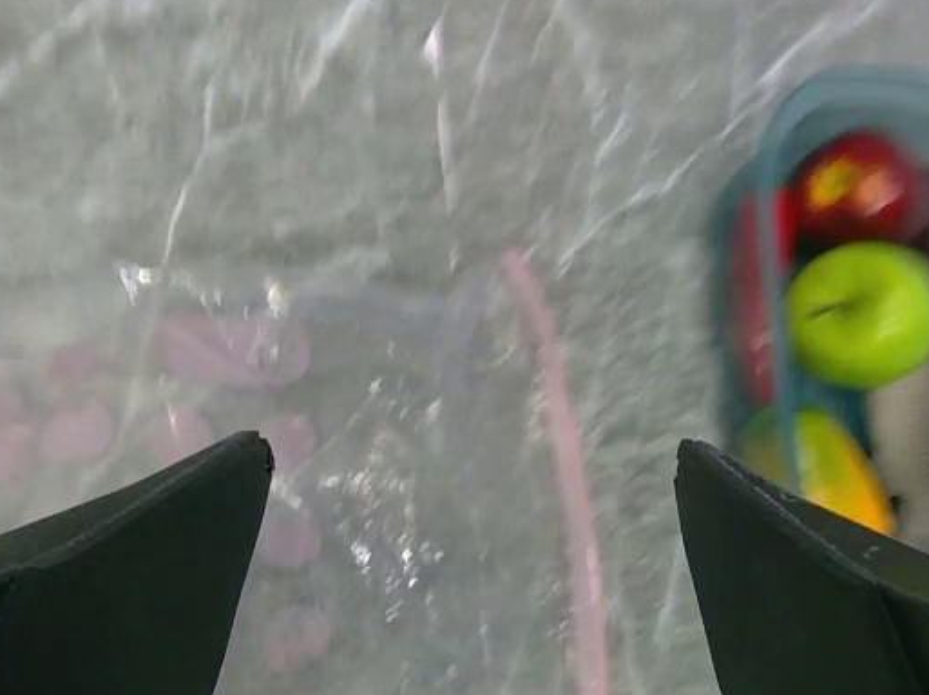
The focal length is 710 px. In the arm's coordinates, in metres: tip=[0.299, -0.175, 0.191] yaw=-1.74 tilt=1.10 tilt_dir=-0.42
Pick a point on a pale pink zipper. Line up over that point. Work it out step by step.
Pale pink zipper: at (593, 672)
Where the gripper would land: (309, 465)
Offset right in the image ≈ 0.147 m
Offset up in the image ≈ -0.101 m
Image right, in the arm's axes = (cos(yaw), sin(yaw)) = (cos(-1.74), sin(-1.74)) = (-0.168, -0.986)
Image up, in the arm's axes = (-sin(yaw), cos(yaw)) = (0.986, -0.168)
Move = offset right · image right + offset up · image up = 0.147 · (-0.168, -0.986) + (-0.101) · (0.986, -0.168) = (-0.124, -0.128) m
Goal = tip + move = (0.299, -0.175) + (-0.124, -0.128) = (0.175, -0.303) m
Distance to move = √((-0.124)² + (-0.128)²) = 0.178 m
Lined up before moving (within 0.02 m)? 0.178 ≥ 0.02, so no
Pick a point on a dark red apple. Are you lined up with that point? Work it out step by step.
Dark red apple: at (861, 190)
Where the gripper would land: (309, 465)
Offset right in the image ≈ 0.271 m
Offset up in the image ≈ 0.153 m
Image right, in the arm's axes = (cos(yaw), sin(yaw)) = (cos(-1.74), sin(-1.74)) = (-0.168, -0.986)
Image up, in the arm's axes = (-sin(yaw), cos(yaw)) = (0.986, -0.168)
Move = offset right · image right + offset up · image up = 0.271 · (-0.168, -0.986) + 0.153 · (0.986, -0.168) = (0.105, -0.293) m
Goal = tip + move = (0.299, -0.175) + (0.105, -0.293) = (0.404, -0.468) m
Distance to move = √(0.105² + (-0.293)²) = 0.311 m
Lined up (within 0.02 m)? 0.311 ≥ 0.02, so no
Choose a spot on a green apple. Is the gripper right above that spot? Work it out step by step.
Green apple: at (870, 304)
Where the gripper would land: (309, 465)
Offset right in the image ≈ 0.259 m
Offset up in the image ≈ 0.086 m
Image right, in the arm's axes = (cos(yaw), sin(yaw)) = (cos(-1.74), sin(-1.74)) = (-0.168, -0.986)
Image up, in the arm's axes = (-sin(yaw), cos(yaw)) = (0.986, -0.168)
Move = offset right · image right + offset up · image up = 0.259 · (-0.168, -0.986) + 0.086 · (0.986, -0.168) = (0.041, -0.270) m
Goal = tip + move = (0.299, -0.175) + (0.041, -0.270) = (0.340, -0.445) m
Distance to move = √(0.041² + (-0.270)²) = 0.273 m
Lined up (within 0.02 m)? 0.273 ≥ 0.02, so no
